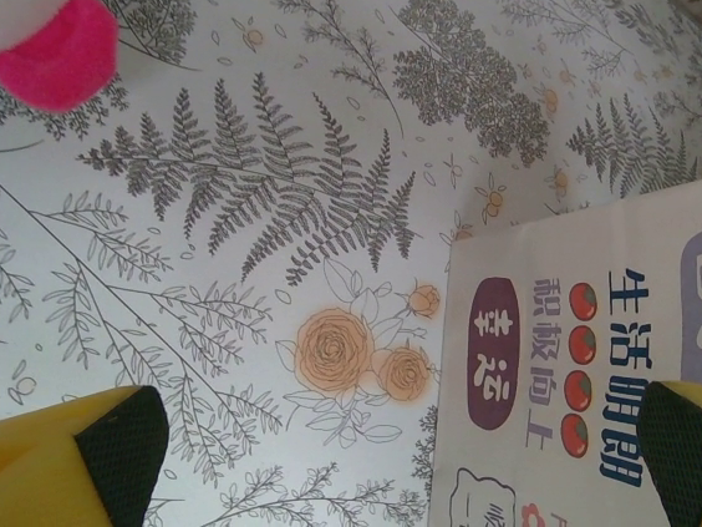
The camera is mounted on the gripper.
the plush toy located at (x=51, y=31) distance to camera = 0.15 m.
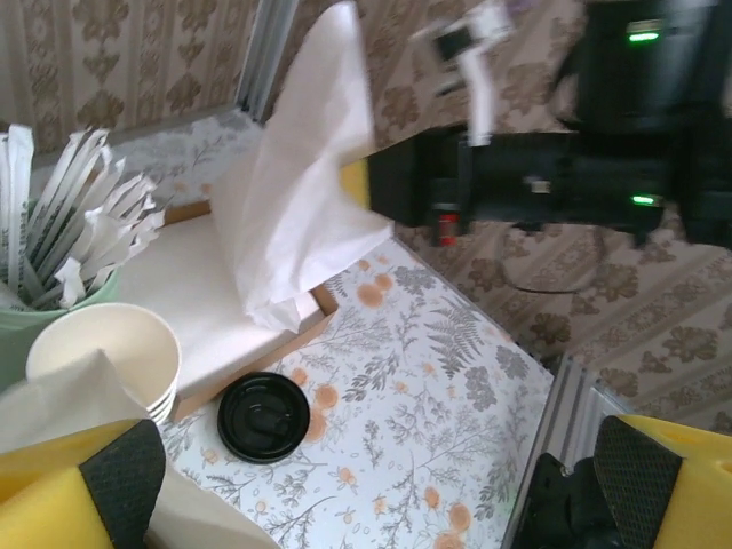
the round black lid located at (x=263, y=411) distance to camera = 0.46 m.
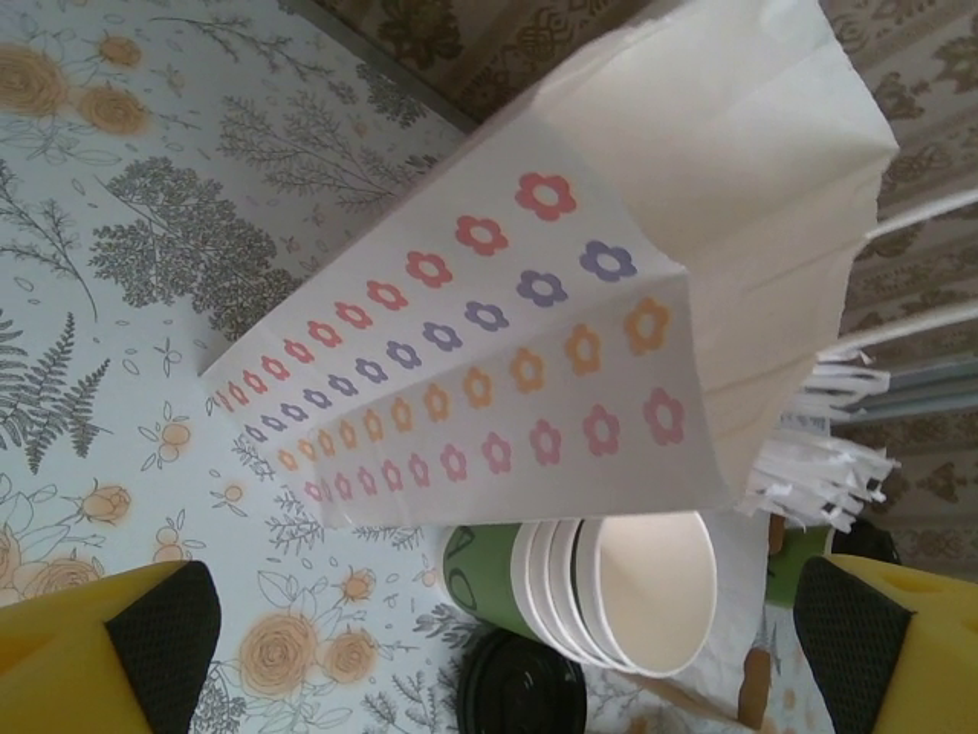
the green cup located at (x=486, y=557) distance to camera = 0.33 m.
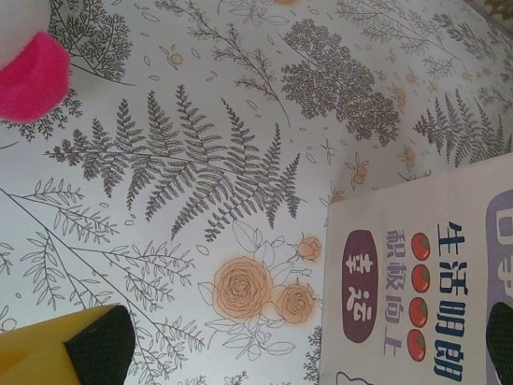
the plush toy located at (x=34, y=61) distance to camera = 0.16 m.
